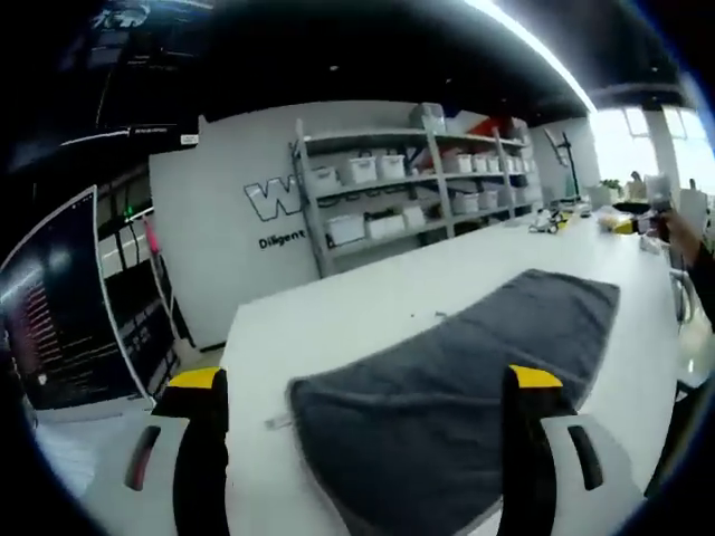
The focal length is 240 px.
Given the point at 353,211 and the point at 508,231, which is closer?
the point at 508,231

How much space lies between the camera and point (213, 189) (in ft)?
7.089

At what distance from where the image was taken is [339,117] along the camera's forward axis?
2.678m

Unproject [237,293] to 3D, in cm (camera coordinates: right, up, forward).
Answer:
(-137.9, -29.5, 237.6)

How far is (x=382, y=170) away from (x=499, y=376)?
2300 mm

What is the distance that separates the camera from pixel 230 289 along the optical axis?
2338 mm

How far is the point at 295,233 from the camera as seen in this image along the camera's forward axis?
2.628 metres

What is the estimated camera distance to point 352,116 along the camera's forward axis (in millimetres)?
2744

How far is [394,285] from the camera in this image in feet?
2.538

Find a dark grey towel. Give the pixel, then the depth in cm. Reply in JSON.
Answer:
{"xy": [458, 380], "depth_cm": 29.6}

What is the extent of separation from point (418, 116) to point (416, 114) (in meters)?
0.051

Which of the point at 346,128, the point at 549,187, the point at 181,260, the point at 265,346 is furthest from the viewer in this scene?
the point at 549,187

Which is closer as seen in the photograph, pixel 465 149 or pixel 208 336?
pixel 208 336

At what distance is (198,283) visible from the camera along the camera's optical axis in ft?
7.038

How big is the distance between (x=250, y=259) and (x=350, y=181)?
1366mm

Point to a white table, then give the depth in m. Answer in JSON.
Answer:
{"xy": [358, 302], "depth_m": 0.701}

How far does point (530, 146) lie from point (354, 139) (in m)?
4.087

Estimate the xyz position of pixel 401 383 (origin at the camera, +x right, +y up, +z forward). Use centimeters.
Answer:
(6.1, -17.6, 32.3)

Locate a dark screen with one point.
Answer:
[62, 313]

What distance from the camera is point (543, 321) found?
349mm
